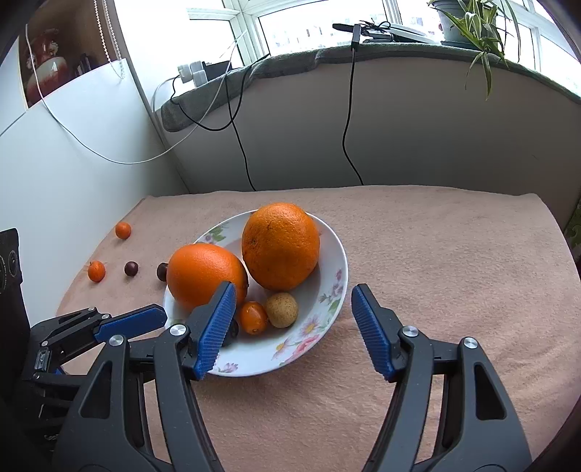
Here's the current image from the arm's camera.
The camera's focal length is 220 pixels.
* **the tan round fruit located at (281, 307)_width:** 25 mm
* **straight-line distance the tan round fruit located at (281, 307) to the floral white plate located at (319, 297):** 31 mm
